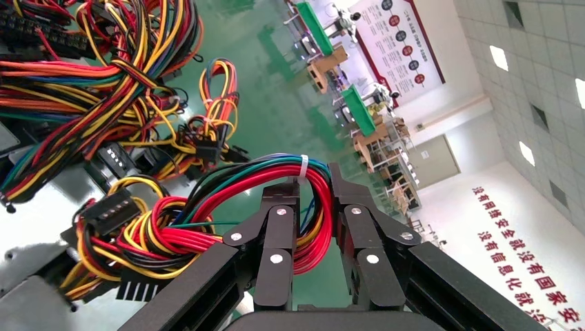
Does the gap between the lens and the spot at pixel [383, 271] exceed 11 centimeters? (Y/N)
N
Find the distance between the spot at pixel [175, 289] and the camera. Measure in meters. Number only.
0.08
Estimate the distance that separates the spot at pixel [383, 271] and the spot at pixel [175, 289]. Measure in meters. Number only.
0.05
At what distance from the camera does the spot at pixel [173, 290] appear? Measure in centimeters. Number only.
8
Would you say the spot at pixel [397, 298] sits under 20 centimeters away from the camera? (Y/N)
Y
